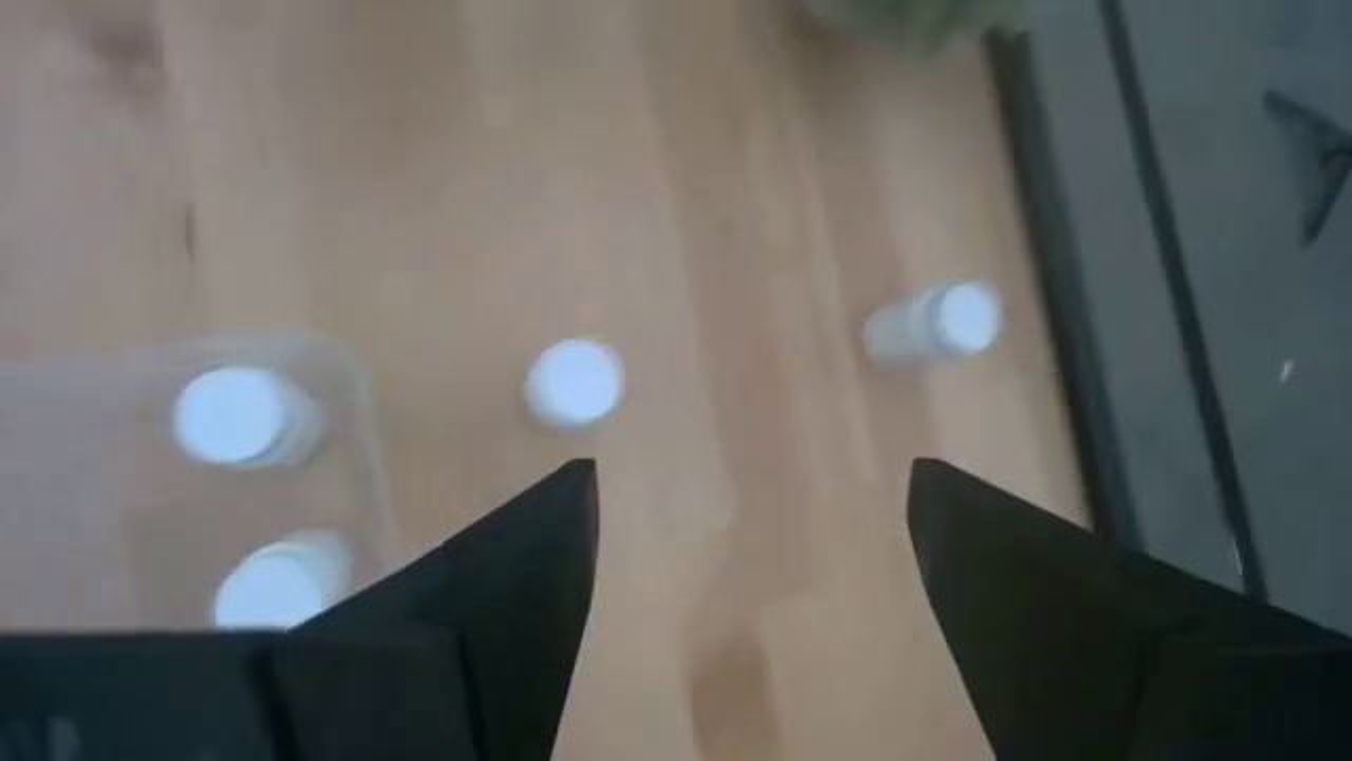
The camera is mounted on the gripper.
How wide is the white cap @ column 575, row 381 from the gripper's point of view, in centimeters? 4.4
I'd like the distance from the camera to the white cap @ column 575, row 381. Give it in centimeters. 30.6
